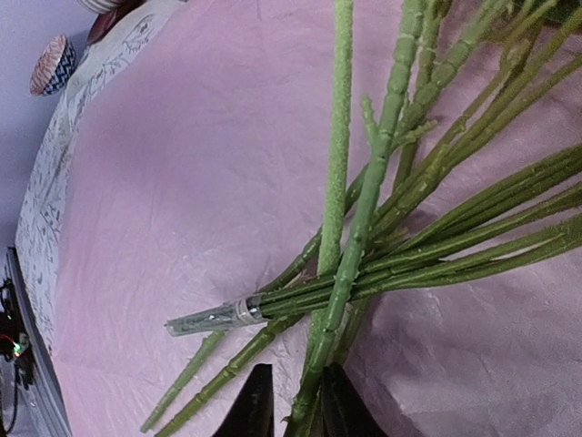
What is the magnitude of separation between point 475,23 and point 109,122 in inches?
11.12

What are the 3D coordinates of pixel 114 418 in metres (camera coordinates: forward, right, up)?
(0.165, -0.129, -0.146)

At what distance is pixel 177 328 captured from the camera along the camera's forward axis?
11.1 cm

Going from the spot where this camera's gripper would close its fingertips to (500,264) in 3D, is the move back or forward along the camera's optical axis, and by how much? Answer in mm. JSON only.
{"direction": "back", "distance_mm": 29}

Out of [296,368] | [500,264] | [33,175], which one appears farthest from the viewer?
[33,175]

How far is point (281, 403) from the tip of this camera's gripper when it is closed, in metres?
0.028

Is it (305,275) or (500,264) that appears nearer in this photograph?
(500,264)

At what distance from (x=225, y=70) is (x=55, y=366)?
32.3cm

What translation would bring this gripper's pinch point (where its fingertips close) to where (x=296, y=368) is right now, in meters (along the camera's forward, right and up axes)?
(0.015, 0.000, -0.006)

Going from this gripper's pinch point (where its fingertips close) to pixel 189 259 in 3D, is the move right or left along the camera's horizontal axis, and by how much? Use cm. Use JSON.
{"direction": "left", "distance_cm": 5.3}

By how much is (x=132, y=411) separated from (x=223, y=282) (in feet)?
0.403

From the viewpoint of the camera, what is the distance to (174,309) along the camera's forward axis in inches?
5.85

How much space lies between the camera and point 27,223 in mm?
361

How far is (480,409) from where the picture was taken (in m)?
0.072

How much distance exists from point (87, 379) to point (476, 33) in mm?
319

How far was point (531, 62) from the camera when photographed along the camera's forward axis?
75 millimetres

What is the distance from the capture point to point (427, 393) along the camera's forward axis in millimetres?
82

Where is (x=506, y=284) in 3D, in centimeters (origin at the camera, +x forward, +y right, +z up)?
(7.8, 6.6, -2.1)

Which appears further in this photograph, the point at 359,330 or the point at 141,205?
the point at 141,205

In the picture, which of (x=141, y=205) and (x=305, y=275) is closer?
(x=305, y=275)

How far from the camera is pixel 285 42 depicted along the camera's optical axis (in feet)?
0.476

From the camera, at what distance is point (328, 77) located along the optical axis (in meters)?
0.127

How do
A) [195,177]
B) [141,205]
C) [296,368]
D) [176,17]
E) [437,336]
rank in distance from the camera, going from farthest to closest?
[176,17]
[141,205]
[195,177]
[296,368]
[437,336]

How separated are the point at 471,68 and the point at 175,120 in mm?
165

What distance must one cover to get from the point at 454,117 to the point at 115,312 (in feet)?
0.711

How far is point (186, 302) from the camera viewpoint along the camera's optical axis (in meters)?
0.145

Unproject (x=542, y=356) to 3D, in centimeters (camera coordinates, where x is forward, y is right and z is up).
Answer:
(6.6, 7.6, -4.3)
